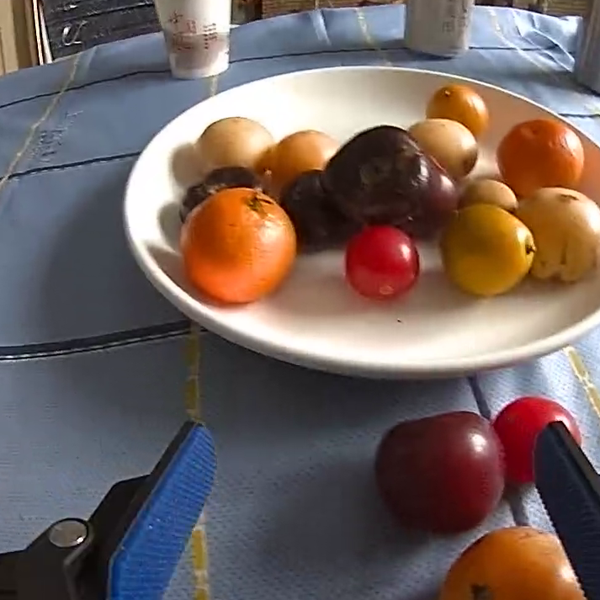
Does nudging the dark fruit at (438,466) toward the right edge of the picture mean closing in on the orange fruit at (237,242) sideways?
No
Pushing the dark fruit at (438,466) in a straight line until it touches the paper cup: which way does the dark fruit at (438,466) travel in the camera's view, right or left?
Left
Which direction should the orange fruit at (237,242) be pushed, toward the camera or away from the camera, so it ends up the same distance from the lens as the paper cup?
Away from the camera
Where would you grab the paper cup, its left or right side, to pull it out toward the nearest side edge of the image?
Left
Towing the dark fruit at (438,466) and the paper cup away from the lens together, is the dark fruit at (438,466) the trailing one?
Yes
